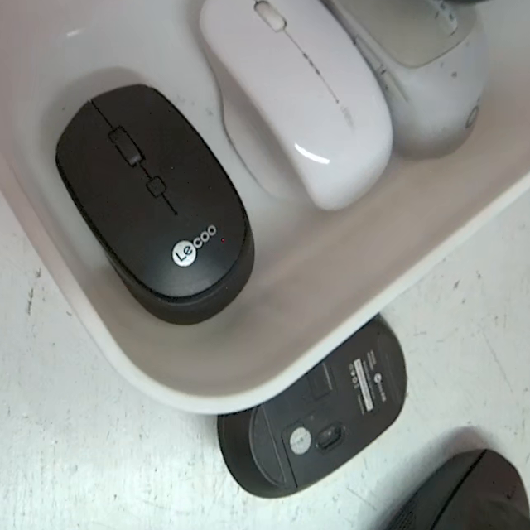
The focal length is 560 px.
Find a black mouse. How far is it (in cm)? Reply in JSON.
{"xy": [145, 179], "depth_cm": 21.8}
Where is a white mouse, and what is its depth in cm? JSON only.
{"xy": [300, 93], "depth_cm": 23.3}
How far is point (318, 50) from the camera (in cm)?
23.5
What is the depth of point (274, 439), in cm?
22.9
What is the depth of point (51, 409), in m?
0.23
